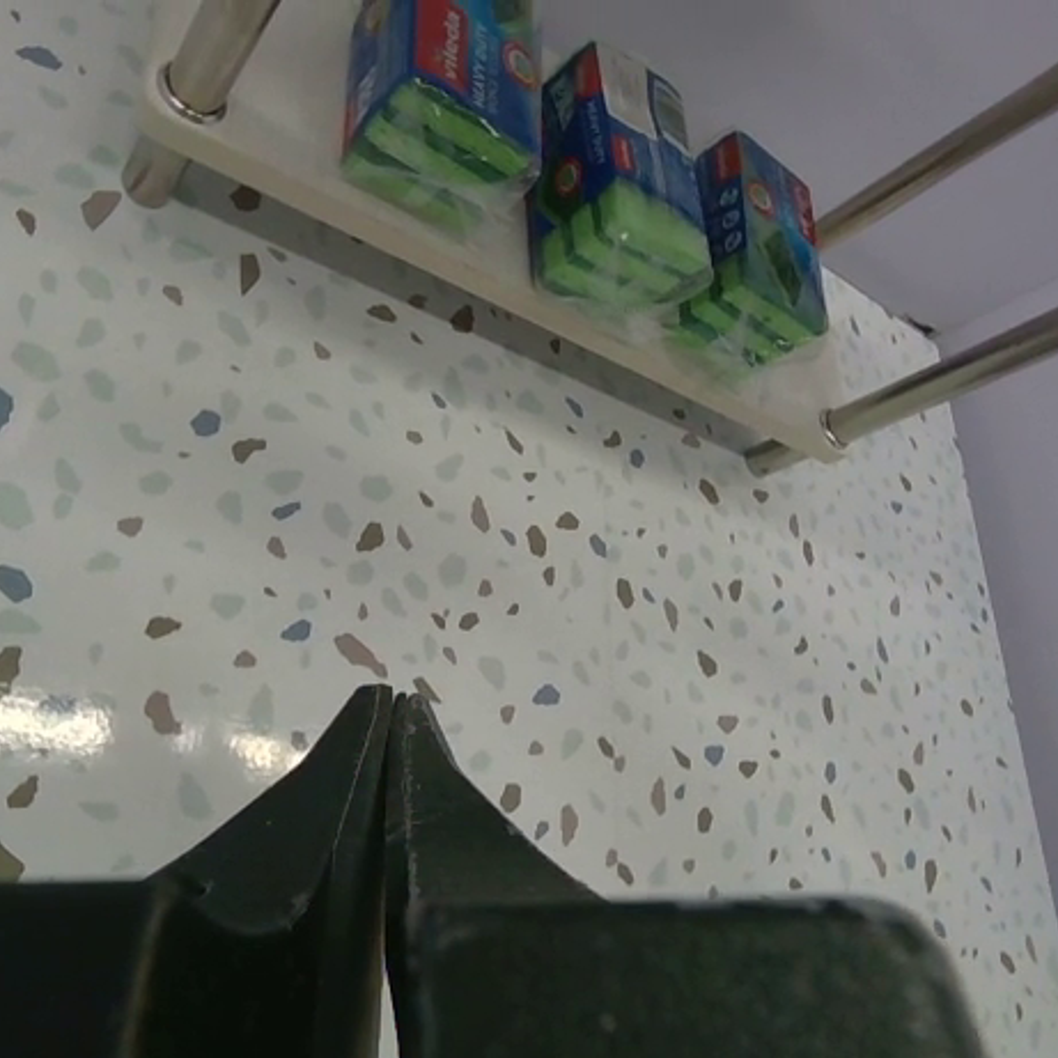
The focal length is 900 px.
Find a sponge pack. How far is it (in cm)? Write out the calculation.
Position in the image: (444, 79)
Opposite edges: (347, 117), (538, 117)
Apparent size = 538 - 347 = 191 px
True size ≈ 8.7 cm
Distance = focal length × true size / apparent size = 900 × 8.7 / 191 = 41.0 cm
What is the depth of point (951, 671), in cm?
74.5
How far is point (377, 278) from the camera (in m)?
0.50
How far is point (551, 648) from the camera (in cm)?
48.9
